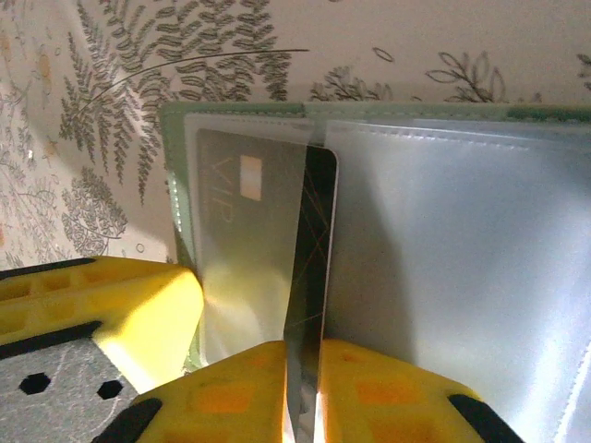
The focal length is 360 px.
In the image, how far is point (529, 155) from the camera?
0.204ft

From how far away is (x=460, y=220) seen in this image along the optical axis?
0.070 metres

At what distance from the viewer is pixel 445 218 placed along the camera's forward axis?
0.072 meters

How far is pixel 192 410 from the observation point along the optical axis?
0.061m

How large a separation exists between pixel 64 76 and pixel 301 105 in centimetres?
14.9

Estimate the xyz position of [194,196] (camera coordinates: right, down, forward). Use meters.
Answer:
(-0.036, -0.009, 0.126)

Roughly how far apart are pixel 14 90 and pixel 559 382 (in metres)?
0.295

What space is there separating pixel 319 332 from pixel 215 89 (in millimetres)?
81

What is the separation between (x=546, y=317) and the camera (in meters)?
0.065

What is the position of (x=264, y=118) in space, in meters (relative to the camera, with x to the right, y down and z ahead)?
(-0.009, -0.029, 0.100)

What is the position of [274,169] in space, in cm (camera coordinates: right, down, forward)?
(-0.6, -1.4, 9.7)

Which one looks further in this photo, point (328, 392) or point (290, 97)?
point (290, 97)

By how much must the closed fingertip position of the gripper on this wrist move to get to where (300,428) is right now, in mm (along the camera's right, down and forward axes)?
(-1, 23, 8)

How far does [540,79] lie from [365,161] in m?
0.035

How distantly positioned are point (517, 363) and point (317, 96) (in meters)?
0.075

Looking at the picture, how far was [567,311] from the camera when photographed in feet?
0.206

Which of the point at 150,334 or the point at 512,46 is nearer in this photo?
the point at 512,46

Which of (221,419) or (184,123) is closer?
(221,419)

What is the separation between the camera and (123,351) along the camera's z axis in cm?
9.3

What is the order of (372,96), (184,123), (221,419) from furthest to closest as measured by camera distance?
(184,123) → (372,96) → (221,419)

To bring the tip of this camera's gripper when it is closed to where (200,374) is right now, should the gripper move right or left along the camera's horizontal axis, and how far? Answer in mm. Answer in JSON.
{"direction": "left", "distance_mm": 21}

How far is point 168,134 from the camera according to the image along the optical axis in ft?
0.438

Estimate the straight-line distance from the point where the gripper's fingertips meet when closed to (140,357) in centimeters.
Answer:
4.4

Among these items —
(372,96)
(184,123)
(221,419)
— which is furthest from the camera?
(184,123)

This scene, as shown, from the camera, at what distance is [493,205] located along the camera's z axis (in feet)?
0.219

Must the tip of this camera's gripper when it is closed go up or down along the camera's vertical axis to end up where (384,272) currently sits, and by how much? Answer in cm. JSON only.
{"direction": "up", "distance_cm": 2.4}
